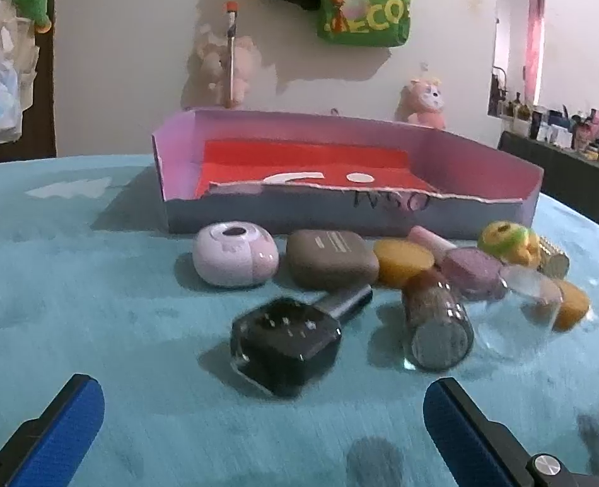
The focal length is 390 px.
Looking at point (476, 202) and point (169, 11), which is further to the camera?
point (169, 11)

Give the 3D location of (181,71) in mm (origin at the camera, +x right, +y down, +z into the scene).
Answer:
(-407, -624, 1257)

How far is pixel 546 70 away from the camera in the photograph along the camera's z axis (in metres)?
1.42

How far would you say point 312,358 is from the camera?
0.13 m

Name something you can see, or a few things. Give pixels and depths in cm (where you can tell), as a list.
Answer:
- clear jar (517, 315)
- purple box (476, 163): 39.2 cm
- glitter jar (439, 324): 14.6 cm
- black bottle (287, 343): 13.2 cm
- brown case (331, 258): 20.5 cm
- lilac case (234, 255): 19.2 cm

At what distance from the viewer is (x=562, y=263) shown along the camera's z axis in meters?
0.24

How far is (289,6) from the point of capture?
121.4cm

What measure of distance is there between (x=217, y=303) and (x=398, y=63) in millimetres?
1433

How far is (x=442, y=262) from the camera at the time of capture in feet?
0.77

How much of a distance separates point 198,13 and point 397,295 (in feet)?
4.42

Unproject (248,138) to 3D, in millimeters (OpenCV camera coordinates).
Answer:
(-59, -125, 447)

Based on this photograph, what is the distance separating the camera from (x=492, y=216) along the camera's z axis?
0.29 m

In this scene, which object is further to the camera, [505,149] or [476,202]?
[505,149]

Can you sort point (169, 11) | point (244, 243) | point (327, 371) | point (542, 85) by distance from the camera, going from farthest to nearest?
point (542, 85)
point (169, 11)
point (244, 243)
point (327, 371)

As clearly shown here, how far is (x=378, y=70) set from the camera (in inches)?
53.25

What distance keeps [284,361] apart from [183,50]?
1378 millimetres

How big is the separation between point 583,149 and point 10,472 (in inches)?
77.64

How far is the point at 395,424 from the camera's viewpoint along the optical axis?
12.4cm
